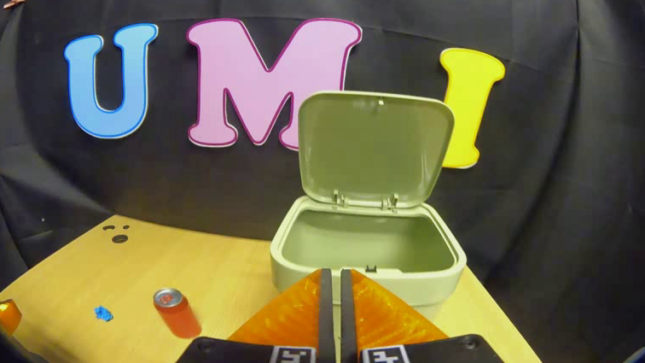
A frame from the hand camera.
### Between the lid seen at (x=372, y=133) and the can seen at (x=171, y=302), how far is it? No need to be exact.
41 centimeters

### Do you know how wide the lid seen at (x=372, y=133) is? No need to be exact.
18 centimeters

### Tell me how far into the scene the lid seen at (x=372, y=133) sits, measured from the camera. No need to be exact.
31 centimeters

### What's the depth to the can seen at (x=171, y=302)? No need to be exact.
31 centimeters

